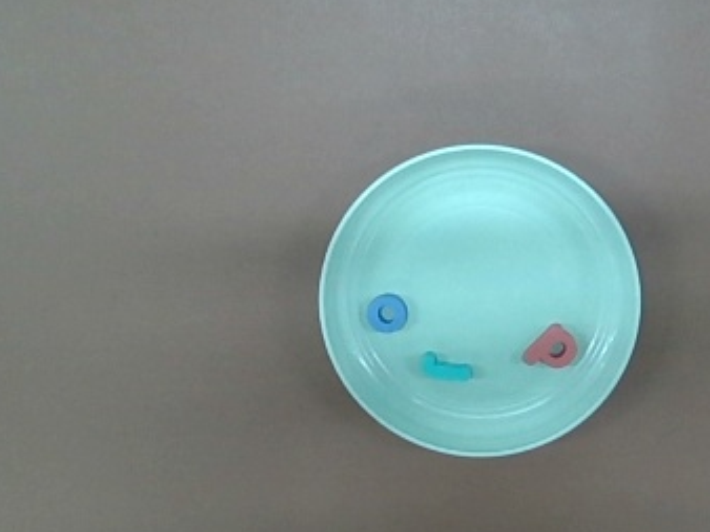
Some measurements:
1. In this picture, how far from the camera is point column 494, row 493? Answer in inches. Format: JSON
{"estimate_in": 21.5}
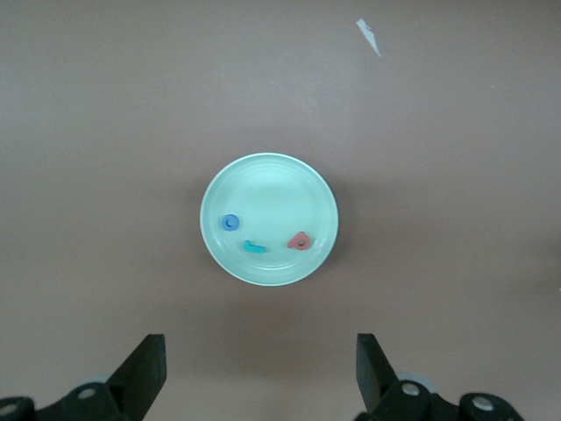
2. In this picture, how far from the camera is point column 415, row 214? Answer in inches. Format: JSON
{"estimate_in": 19.9}
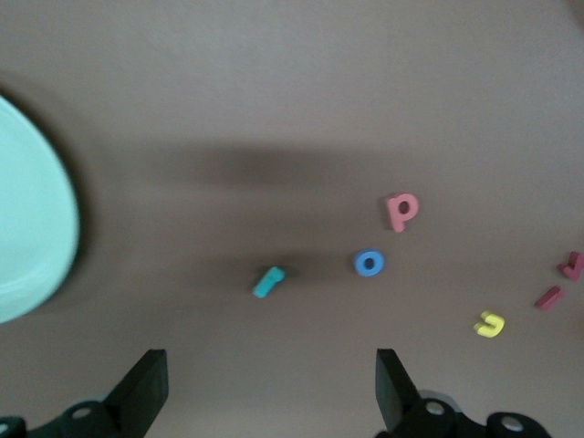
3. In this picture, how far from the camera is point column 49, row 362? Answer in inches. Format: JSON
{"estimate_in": 12.6}
